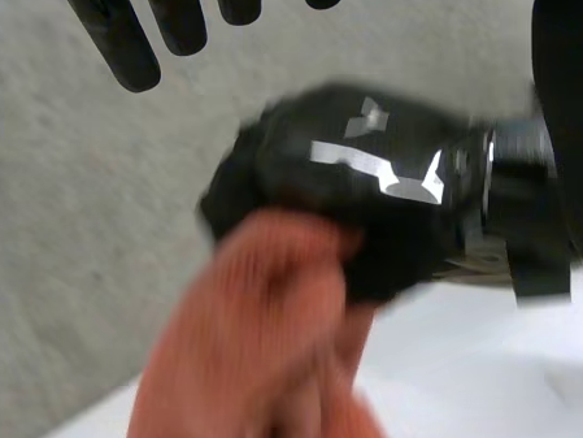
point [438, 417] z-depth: 43.3 cm
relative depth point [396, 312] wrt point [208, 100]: -15.4 cm
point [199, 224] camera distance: 78.5 cm
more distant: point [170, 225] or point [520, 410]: point [170, 225]
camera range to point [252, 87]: 86.0 cm
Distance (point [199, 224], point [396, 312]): 32.5 cm
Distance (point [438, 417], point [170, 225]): 46.7 cm
